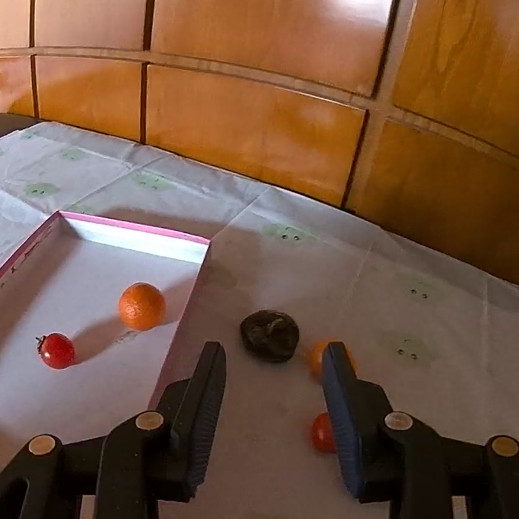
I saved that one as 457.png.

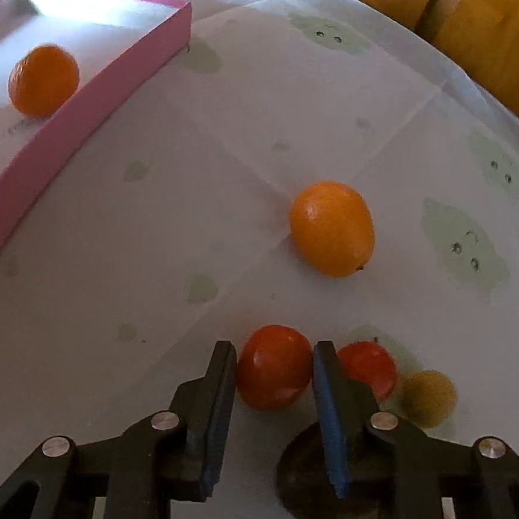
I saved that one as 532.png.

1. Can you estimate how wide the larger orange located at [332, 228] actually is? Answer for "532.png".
0.034 m
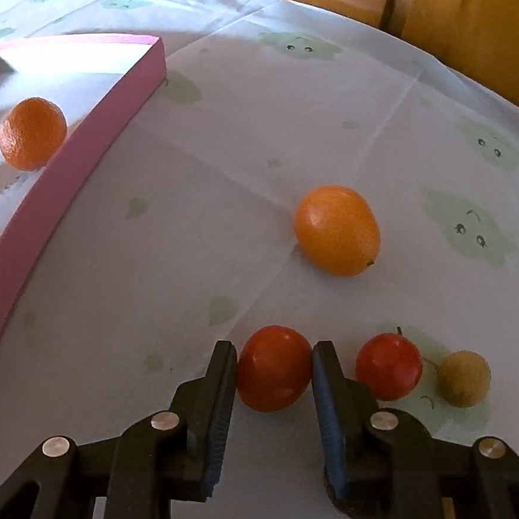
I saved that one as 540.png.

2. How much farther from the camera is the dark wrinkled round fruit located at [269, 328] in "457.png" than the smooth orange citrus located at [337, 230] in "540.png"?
0.145 m
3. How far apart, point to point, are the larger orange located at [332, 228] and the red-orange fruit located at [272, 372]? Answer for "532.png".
0.059 m
